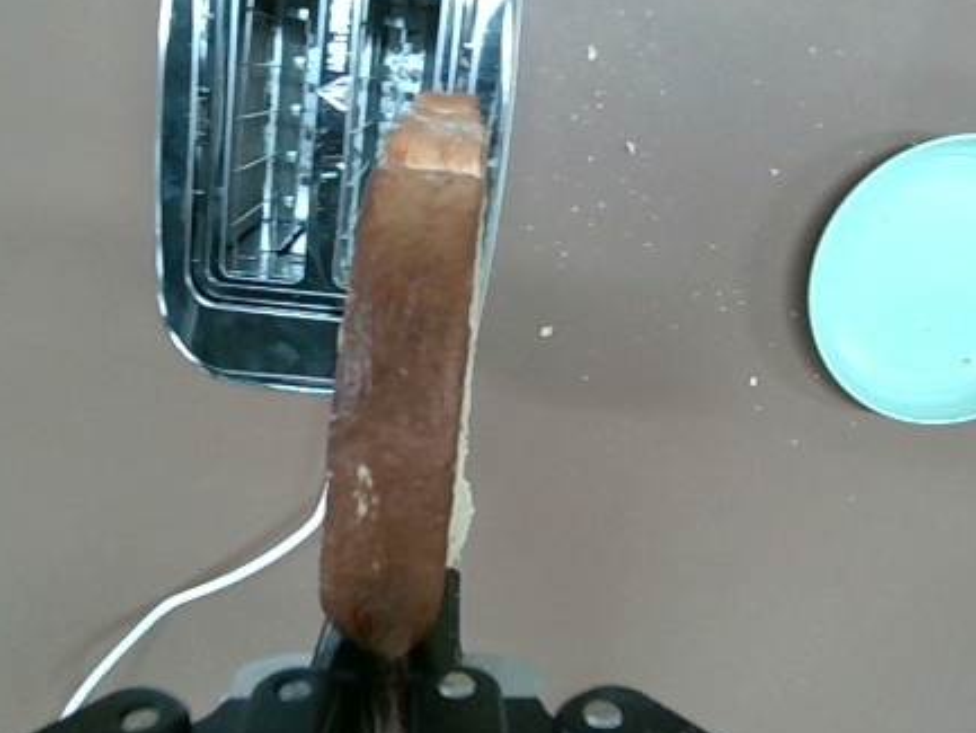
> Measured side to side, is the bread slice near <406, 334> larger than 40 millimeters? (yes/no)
No
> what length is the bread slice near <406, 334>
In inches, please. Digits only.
3.6
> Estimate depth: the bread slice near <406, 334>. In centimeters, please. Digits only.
11.8
